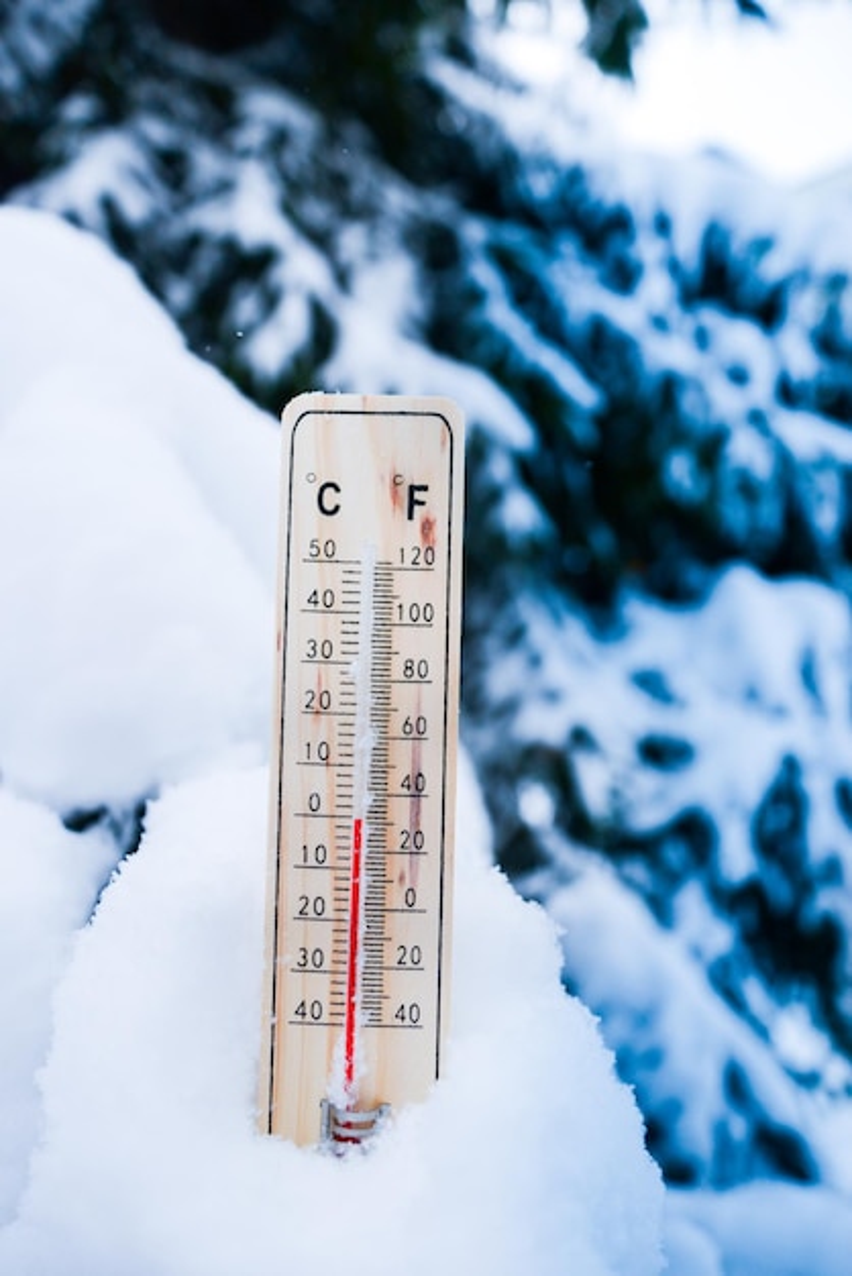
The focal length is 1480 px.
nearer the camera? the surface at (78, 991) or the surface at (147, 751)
the surface at (78, 991)
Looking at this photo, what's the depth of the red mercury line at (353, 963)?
35.9 cm
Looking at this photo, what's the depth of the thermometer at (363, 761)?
36.2 cm
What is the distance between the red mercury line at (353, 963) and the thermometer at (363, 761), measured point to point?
4.9 cm
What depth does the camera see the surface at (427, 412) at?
36.4 cm
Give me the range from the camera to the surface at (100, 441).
46.5 cm
